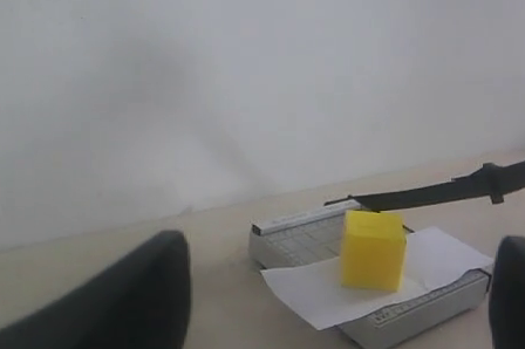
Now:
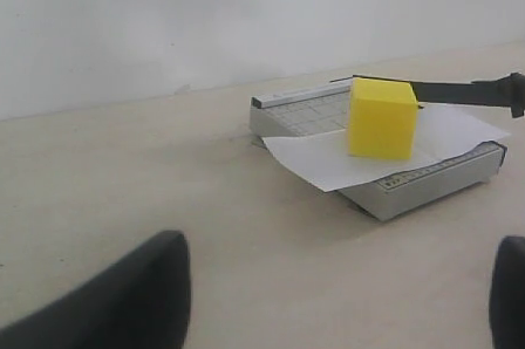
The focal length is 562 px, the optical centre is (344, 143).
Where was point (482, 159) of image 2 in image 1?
[469, 288]
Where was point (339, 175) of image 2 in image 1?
[331, 310]
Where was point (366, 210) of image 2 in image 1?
[358, 343]
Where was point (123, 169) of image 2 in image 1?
hidden
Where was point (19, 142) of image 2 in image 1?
[33, 272]
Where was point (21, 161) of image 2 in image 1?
[35, 293]
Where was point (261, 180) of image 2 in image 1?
[259, 310]
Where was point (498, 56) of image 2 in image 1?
hidden
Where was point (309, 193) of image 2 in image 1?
[305, 324]
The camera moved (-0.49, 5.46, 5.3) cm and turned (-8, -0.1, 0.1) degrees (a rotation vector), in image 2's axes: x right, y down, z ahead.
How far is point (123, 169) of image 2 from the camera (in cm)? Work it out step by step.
Match in image 1: hidden, so can't triangulate
Depth by eye: about 55.7 cm
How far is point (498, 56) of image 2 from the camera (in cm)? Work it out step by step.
Match in image 1: hidden, so can't triangulate
Depth by eye: about 104.5 cm
